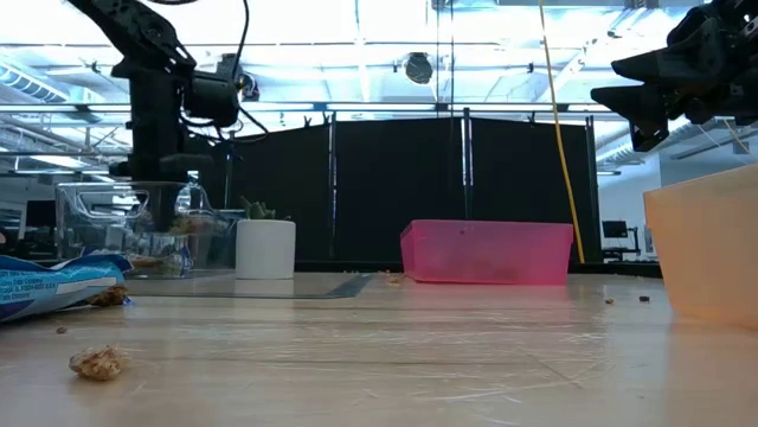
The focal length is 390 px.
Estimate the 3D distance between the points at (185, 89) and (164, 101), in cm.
4.4
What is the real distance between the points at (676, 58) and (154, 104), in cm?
56.9
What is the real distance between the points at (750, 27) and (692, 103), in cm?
8.1
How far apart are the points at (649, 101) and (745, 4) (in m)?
0.10
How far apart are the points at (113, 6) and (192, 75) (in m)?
0.11
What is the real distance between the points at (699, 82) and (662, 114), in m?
0.07
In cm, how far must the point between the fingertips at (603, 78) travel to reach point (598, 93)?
1.9
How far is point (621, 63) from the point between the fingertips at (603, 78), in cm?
2.4
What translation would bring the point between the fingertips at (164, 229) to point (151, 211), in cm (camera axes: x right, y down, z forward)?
-1.2, -2.4, -1.0
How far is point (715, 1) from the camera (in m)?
0.37
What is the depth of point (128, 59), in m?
0.49
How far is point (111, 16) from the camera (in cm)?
46.9
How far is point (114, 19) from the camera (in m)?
0.47
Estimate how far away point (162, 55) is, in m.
0.50
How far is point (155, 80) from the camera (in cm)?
49.2
